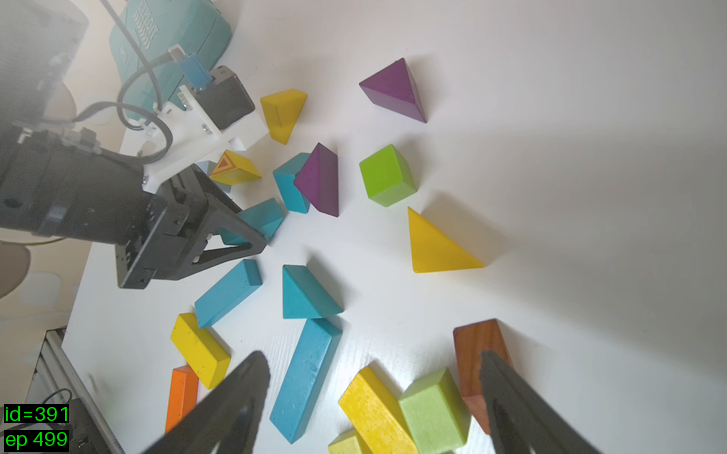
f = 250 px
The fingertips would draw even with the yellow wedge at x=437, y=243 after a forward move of 77 millimeters.
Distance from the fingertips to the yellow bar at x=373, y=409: 111 millimeters.
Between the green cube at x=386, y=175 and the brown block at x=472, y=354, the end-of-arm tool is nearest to the brown block.
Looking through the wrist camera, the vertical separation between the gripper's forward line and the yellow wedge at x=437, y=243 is 5 millimeters up.
